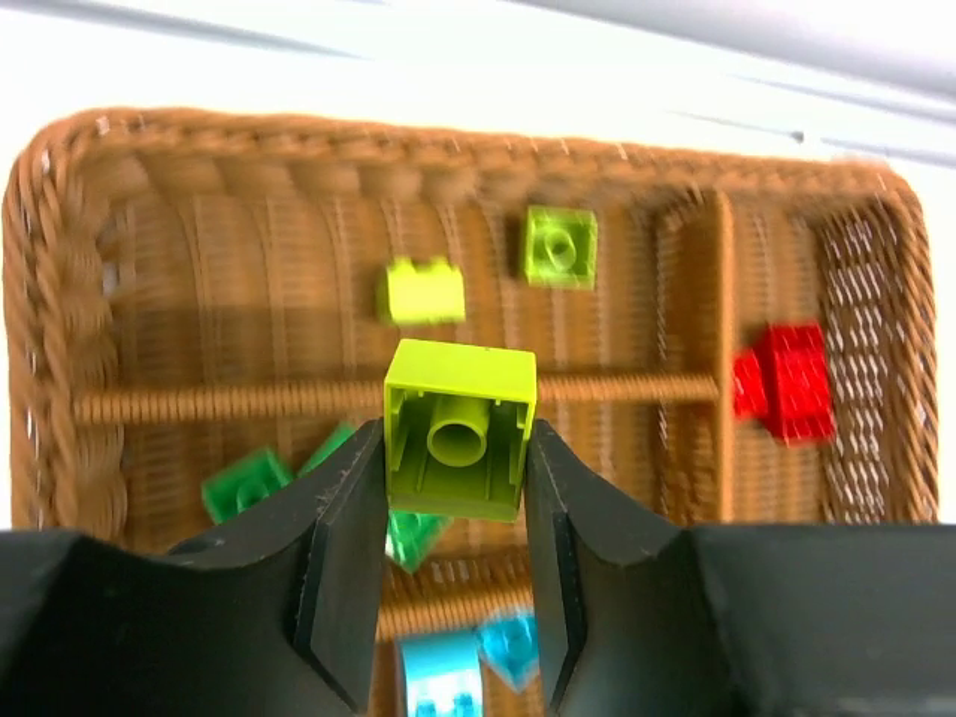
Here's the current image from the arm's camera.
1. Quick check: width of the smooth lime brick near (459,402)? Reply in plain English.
The width across the smooth lime brick near (459,402) works out to 0.03 meters.
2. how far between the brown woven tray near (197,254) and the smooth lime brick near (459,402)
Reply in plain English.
The distance of the brown woven tray near (197,254) from the smooth lime brick near (459,402) is about 0.17 meters.
